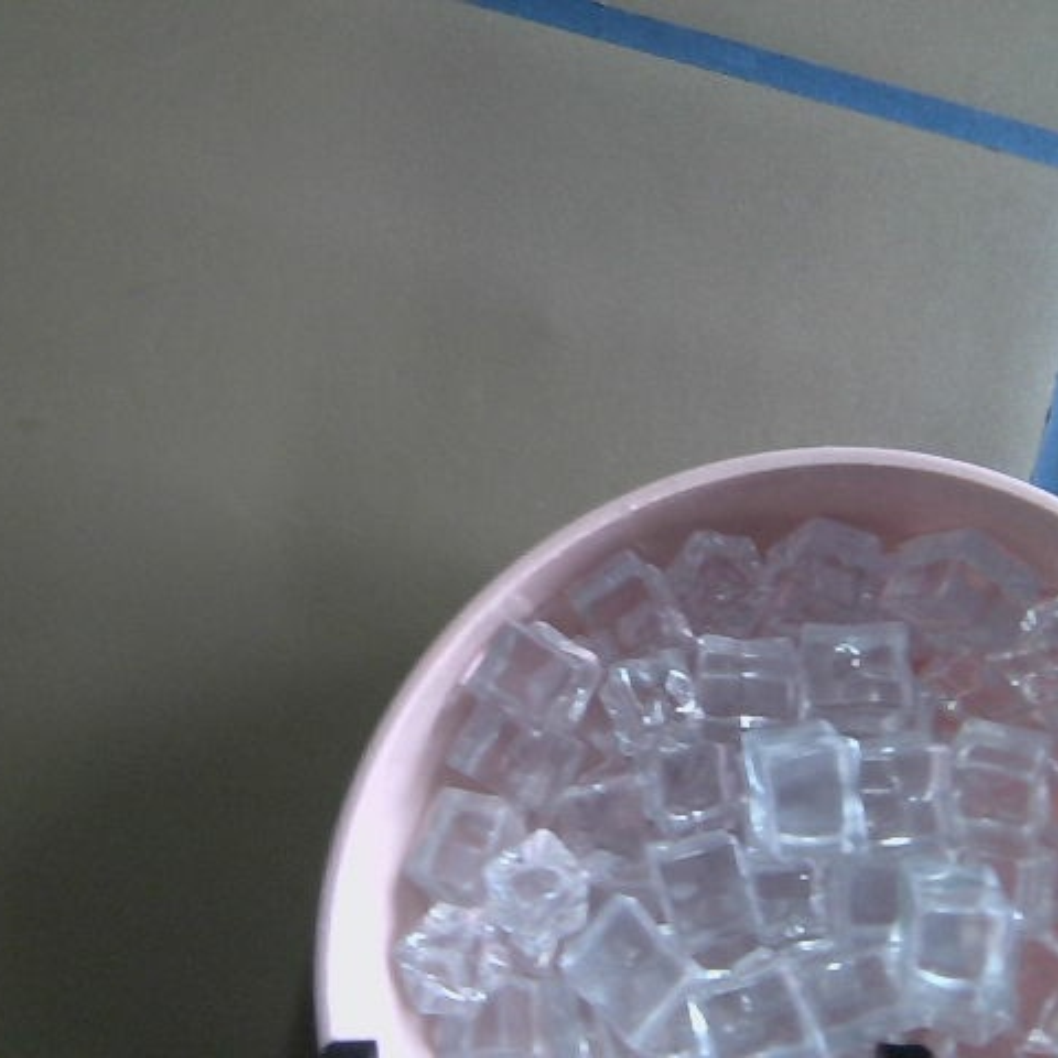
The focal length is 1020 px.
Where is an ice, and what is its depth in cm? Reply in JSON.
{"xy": [468, 827], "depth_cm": 24.7}
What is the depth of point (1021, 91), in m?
0.302
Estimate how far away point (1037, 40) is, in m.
0.302
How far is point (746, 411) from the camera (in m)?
0.299
